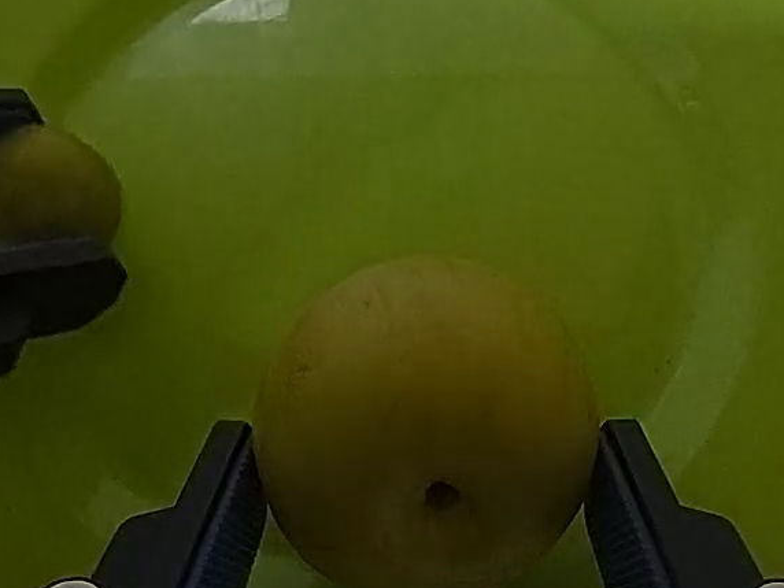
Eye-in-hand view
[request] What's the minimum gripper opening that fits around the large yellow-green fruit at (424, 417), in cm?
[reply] ~4.4 centimeters
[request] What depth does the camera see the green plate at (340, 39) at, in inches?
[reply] ~7.2 inches
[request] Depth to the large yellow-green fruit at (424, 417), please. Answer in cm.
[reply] ~9.9 centimeters
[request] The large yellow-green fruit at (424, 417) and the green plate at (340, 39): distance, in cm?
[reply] ~10.6 centimeters
